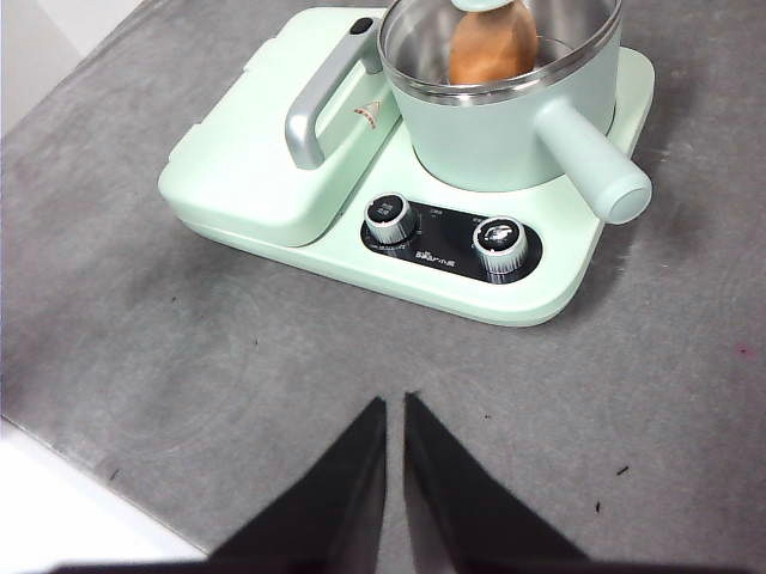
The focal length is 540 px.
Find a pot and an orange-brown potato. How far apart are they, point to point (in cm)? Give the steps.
Pot: at (504, 130), depth ≈ 33.7 cm
Orange-brown potato: at (491, 47), depth ≈ 35.3 cm
Gap across the image ≈ 5.9 cm
Depth gap = 35.3 - 33.7 = 1.6 cm
Distance = √(gap across the image² + depth gap²) = √(5.9² + 1.6²) = 6.1 cm
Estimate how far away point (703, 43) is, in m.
0.486
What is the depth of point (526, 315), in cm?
33.9
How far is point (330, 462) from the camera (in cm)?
9.1
